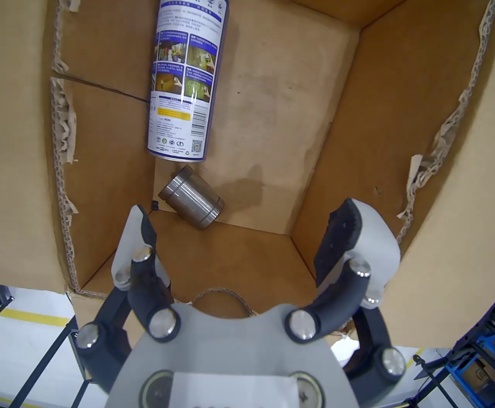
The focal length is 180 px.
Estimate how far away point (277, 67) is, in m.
0.21
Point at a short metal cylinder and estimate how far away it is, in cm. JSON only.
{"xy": [192, 203], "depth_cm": 21.7}
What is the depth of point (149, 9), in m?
0.14
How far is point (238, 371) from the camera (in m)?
0.05
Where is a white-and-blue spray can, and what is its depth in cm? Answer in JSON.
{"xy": [181, 85], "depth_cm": 16.0}
